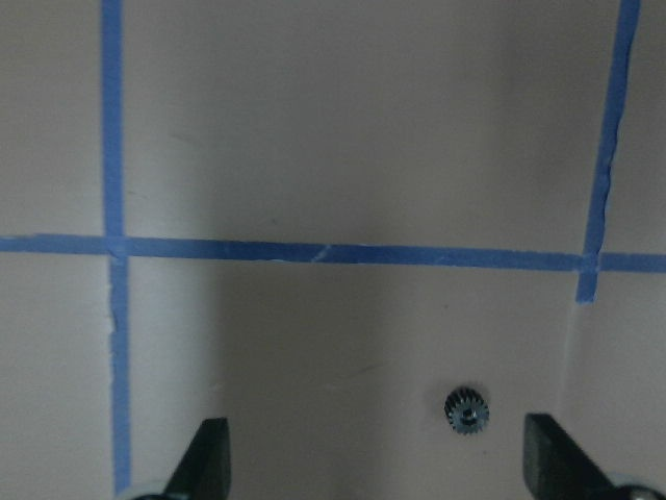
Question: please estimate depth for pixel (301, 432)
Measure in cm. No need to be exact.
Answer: Its depth is about 27 centimetres.

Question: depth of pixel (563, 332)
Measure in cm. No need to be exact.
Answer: It's 26 centimetres away.

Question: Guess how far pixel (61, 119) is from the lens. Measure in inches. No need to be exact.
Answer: Approximately 9 inches.

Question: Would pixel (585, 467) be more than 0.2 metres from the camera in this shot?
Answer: No.

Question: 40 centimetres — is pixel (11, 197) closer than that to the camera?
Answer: Yes.

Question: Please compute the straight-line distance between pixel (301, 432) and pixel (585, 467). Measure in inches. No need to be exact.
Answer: 7 inches or so.

